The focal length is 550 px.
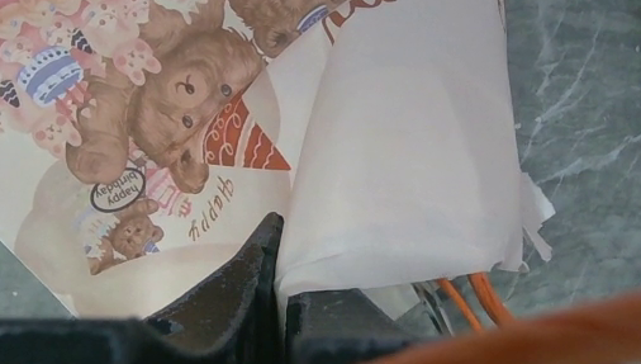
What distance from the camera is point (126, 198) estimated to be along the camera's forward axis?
26.0 centimetres

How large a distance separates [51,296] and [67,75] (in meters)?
0.11

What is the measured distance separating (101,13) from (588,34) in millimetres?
267

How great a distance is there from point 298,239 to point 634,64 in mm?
281

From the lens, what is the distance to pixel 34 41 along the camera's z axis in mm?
266

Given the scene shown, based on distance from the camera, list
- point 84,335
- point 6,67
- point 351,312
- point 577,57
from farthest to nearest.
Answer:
1. point 577,57
2. point 6,67
3. point 351,312
4. point 84,335

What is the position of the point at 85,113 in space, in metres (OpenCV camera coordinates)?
(-0.116, -0.034, 0.266)

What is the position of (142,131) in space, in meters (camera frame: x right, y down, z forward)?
(-0.086, -0.025, 0.261)

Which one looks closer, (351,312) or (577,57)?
(351,312)

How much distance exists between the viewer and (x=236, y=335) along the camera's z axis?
7.5 centimetres

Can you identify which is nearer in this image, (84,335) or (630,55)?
(84,335)

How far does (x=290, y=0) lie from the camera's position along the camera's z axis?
25.8 cm

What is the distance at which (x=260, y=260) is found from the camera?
0.11 metres

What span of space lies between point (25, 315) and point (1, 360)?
0.29 m

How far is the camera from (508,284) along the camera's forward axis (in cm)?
31.1

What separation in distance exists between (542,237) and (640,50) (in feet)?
0.41

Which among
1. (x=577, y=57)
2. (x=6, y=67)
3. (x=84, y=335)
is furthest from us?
(x=577, y=57)

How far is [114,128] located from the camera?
0.867ft

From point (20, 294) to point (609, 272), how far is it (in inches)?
12.75

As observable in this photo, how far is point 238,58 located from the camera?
259 millimetres

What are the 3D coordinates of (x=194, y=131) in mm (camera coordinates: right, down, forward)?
(-60, -24, 259)

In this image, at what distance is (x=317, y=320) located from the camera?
81mm

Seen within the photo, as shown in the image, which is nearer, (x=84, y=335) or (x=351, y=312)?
(x=84, y=335)
